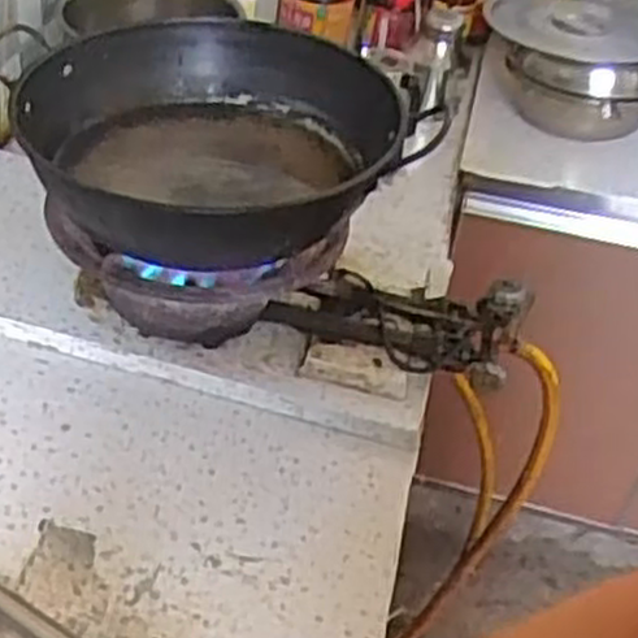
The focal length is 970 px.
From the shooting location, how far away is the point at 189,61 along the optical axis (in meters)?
1.02

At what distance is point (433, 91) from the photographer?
4.394 ft

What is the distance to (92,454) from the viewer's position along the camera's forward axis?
0.88 m

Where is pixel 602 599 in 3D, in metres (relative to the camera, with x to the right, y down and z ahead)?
(0.129, 0.130, 0.472)

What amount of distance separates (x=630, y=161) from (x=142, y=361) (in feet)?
2.29

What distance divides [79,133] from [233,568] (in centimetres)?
44.8

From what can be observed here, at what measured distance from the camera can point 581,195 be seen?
4.235 feet

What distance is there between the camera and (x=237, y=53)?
3.347ft

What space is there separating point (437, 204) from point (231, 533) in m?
0.59

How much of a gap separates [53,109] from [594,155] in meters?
0.72

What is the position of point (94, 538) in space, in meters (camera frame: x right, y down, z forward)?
(-0.193, 0.188, 0.815)

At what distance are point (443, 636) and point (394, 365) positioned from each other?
2.648 ft

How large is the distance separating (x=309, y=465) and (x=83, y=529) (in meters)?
0.22

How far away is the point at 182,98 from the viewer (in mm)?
1040

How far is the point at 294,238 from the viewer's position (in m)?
0.84

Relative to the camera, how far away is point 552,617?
18.72 inches

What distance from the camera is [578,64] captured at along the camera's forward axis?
4.131ft

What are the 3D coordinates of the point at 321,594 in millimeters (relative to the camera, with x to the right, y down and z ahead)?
(0, 227, 811)
